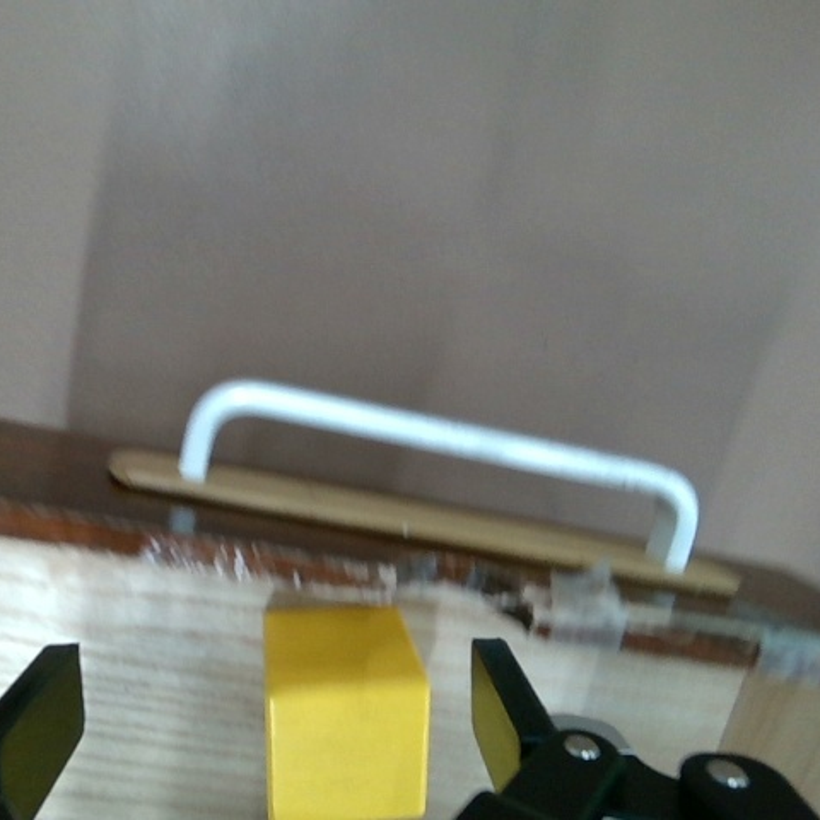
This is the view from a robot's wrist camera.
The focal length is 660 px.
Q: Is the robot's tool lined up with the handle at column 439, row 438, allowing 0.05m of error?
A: nope
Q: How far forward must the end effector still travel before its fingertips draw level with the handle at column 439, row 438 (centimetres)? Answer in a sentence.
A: Ignoring sideways offset, the handle at column 439, row 438 is ahead of the fingertips along the gripper's pointing direction by 4.5cm.
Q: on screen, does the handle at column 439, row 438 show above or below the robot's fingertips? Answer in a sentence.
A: In the picture, the handle at column 439, row 438 is above the robot's fingertips.
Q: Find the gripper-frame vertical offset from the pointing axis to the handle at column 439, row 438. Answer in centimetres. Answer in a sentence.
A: The gripper's vertical error to the handle at column 439, row 438, expressed in its own frame, is 4.7cm up.
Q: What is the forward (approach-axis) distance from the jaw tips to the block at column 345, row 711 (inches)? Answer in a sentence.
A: The forward offset of the block at column 345, row 711 from the gripper's fingertips along the approach axis is 1.1in.
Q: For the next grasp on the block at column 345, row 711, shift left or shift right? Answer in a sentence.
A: Relative to the gripper, the block at column 345, row 711 is on the right.
